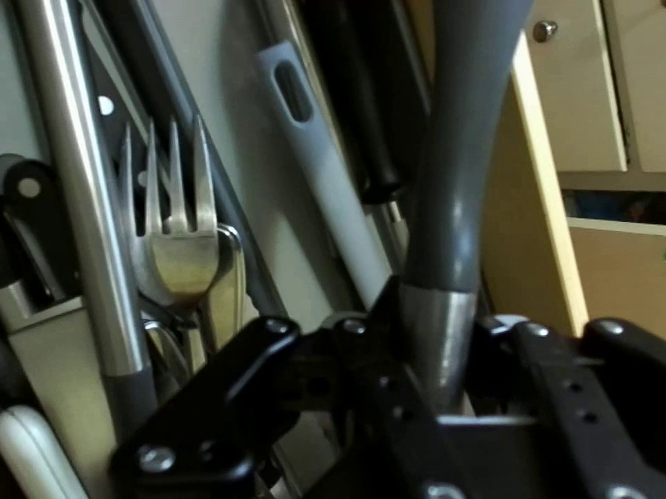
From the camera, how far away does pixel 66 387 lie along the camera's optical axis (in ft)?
0.672

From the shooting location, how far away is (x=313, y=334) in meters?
0.120

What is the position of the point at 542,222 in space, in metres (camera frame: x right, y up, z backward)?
(0.097, 0.013, -0.241)

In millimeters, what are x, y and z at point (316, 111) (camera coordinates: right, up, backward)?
(-8, 62, -229)

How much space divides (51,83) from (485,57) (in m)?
0.148

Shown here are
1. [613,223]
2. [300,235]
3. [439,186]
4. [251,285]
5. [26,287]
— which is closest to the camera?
[439,186]

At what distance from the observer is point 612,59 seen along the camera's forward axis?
0.708m

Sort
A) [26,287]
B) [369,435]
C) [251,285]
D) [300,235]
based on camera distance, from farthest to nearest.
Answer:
1. [300,235]
2. [251,285]
3. [26,287]
4. [369,435]

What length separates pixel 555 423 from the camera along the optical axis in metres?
0.087

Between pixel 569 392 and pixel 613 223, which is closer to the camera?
pixel 569 392

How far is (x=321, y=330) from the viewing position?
0.124m

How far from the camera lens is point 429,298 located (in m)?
0.126

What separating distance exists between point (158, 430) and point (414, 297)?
0.222 ft

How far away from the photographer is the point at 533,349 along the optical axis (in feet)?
0.371

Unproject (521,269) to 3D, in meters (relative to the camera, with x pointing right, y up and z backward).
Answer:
(0.098, -0.010, -0.269)

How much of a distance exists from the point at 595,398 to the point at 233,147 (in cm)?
20.4

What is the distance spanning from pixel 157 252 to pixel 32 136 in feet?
0.238

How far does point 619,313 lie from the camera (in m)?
0.763

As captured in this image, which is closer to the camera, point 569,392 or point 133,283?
point 569,392

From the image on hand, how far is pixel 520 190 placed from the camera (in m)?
0.243

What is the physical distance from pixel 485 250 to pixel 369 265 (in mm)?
70

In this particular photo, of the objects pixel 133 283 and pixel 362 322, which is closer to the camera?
pixel 362 322

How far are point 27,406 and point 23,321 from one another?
3.7 cm
